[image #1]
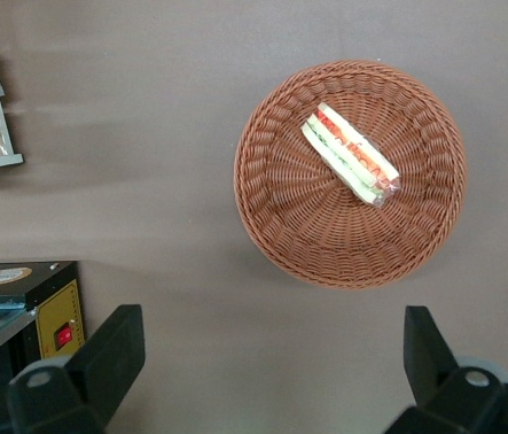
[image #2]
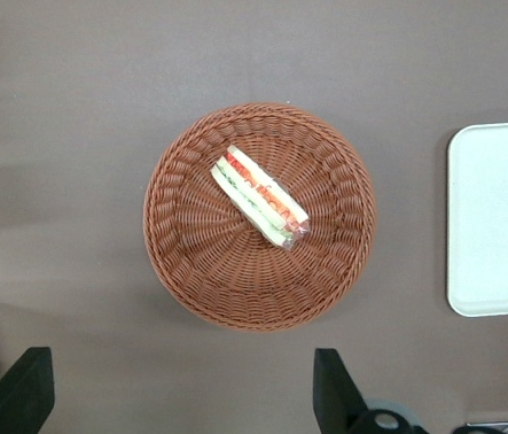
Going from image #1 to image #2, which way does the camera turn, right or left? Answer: Right
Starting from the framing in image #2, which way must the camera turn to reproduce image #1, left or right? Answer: Left
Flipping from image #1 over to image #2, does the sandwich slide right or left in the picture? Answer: Left
